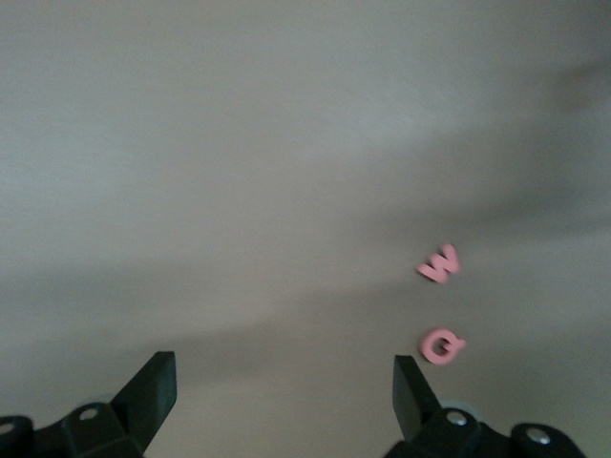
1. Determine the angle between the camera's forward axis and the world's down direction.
9°
